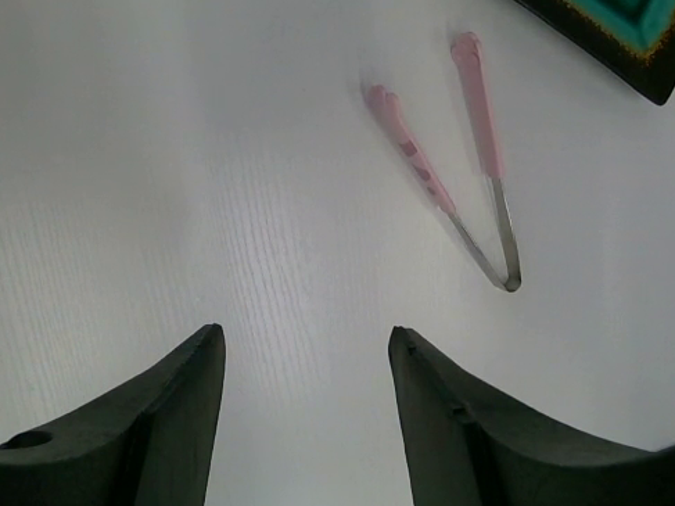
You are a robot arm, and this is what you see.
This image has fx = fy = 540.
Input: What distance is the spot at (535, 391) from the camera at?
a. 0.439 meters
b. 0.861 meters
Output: a.
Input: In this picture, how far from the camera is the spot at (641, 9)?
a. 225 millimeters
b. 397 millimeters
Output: b.
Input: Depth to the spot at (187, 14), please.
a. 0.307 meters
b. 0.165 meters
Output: a.
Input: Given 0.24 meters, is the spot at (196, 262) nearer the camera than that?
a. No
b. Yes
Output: a.
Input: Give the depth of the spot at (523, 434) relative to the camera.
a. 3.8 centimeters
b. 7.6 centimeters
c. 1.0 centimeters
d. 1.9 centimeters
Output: b.
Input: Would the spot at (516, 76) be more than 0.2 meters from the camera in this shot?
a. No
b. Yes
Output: b.
